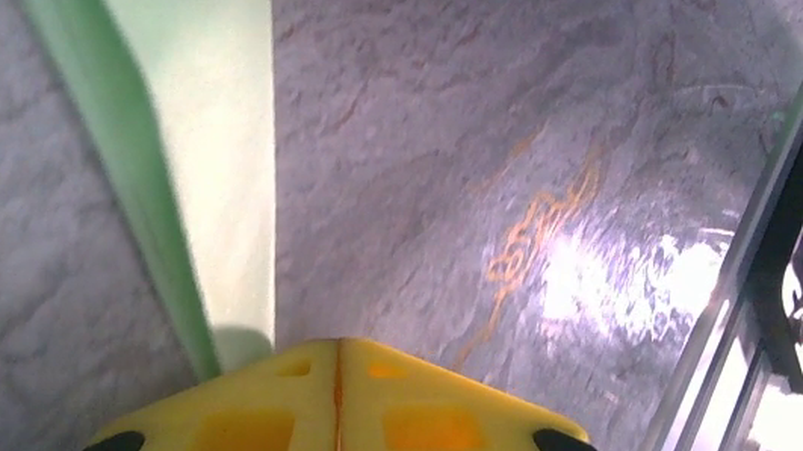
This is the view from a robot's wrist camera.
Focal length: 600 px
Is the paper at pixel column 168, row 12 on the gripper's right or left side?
Going by the photo, left.
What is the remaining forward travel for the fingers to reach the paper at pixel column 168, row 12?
Looks like 1.0 centimeters.
